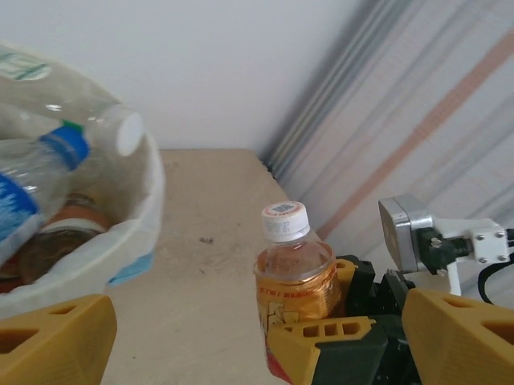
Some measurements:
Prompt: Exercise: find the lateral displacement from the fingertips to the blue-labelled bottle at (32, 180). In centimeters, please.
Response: left by 13.8 cm

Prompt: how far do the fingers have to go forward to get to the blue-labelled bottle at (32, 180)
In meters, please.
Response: ~0.103 m

